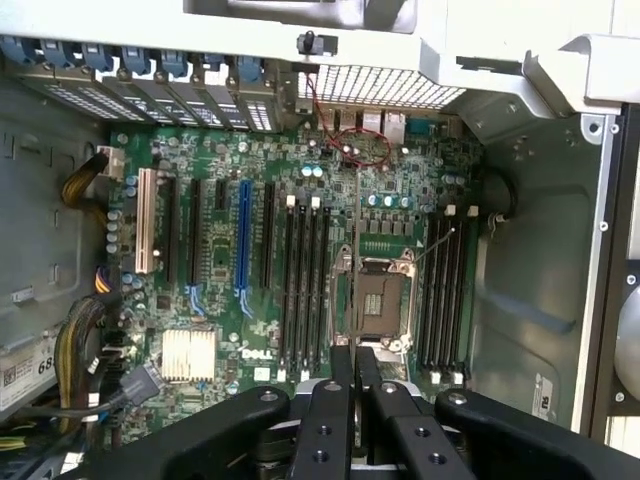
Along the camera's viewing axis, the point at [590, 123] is two hundred one millimetres out.
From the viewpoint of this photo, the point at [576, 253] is two hundred twenty-seven millimetres away.
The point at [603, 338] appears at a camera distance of two hundred eleven millimetres.
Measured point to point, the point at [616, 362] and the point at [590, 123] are one hundred forty-one millimetres apart.
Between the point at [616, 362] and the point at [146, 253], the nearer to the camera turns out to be the point at [616, 362].
